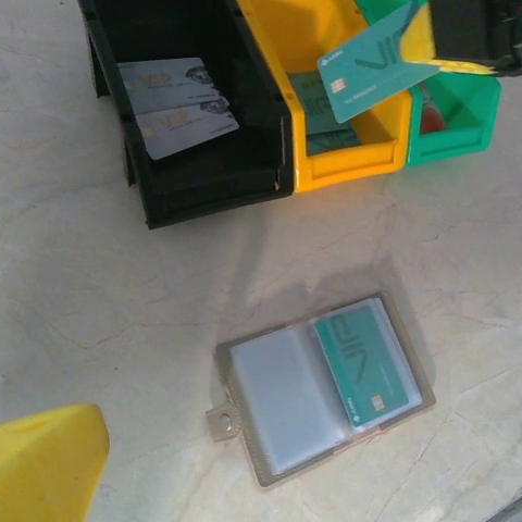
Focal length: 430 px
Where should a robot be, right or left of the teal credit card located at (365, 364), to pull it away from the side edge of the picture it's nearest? Left.
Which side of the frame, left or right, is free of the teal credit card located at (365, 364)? Left.
